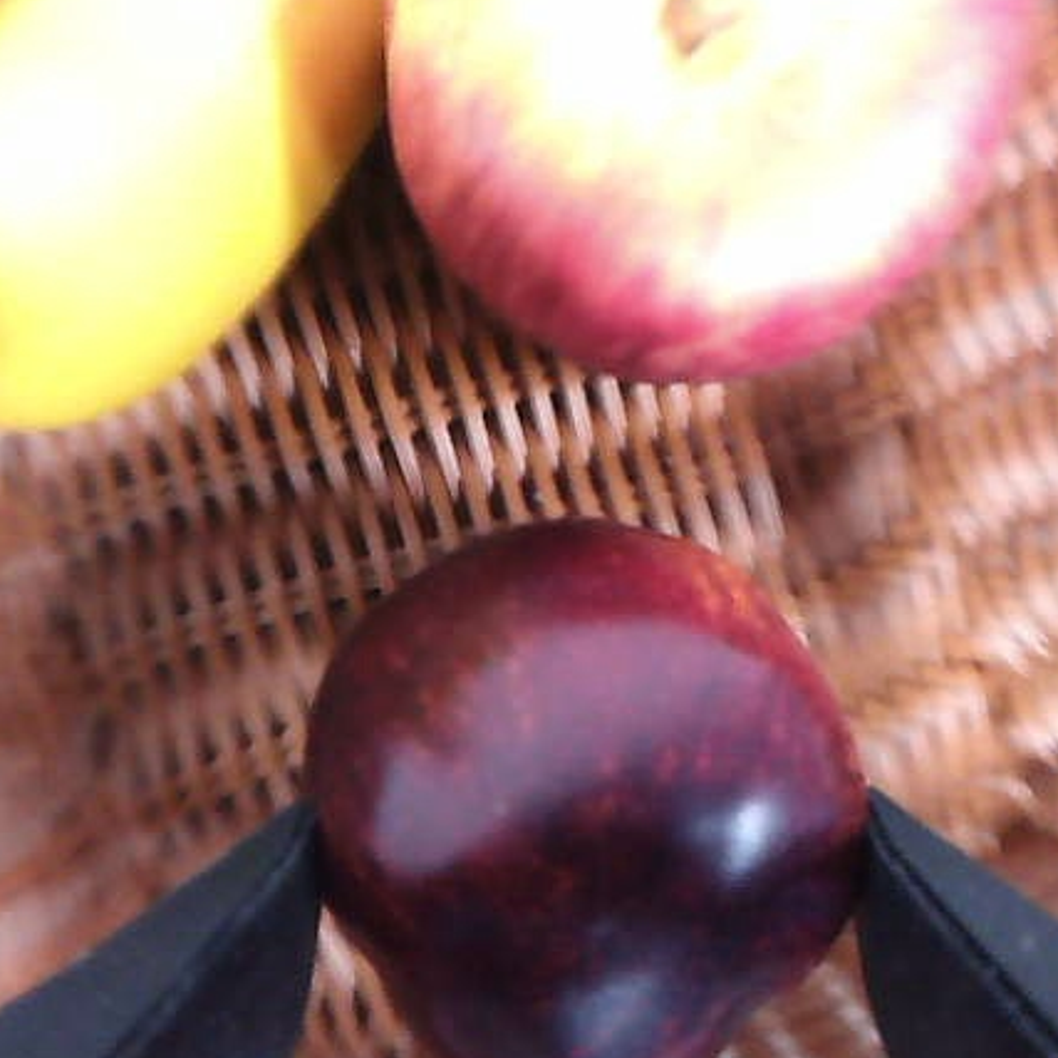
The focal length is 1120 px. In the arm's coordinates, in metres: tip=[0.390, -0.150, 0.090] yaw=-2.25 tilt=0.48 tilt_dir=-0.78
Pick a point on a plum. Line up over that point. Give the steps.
Plum: pixel (585, 818)
Going straight down, the gripper lands at: (599, 827)
Error right in the picture ≈ -0.003 m
Error up in the picture ≈ 0.003 m
Picture right, in the arm's axes = (cos(yaw), sin(yaw)) = (cos(-2.25), sin(-2.25)) = (-0.628, -0.778)
Picture up, in the arm's axes = (-sin(yaw), cos(yaw)) = (0.778, -0.628)
Move = error right · picture right + error up · picture up = -0.003 · (-0.628, -0.778) + 0.003 · (0.778, -0.628) = (0.004, 0.000) m
Target = tip + move = (0.390, -0.150) + (0.004, 0.000) = (0.394, -0.150) m
Length of the move = √(0.004² + 0.000²) = 0.004 m
Already lined up (within 0.02 m)? 0.004 < 0.02, so yes
